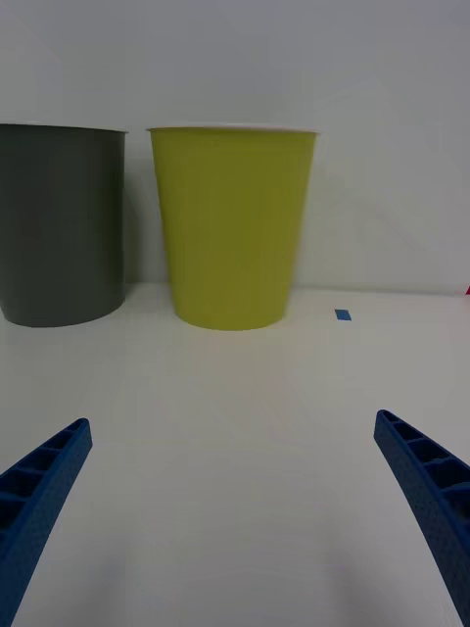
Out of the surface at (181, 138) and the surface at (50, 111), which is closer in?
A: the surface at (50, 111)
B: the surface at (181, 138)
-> B
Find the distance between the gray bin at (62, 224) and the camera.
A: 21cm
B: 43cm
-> B
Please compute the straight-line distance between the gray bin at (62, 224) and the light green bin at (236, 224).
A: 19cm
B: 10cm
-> A
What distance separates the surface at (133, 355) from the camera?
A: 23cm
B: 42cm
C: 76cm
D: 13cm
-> B
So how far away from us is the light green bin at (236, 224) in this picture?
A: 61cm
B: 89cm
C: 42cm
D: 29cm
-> C
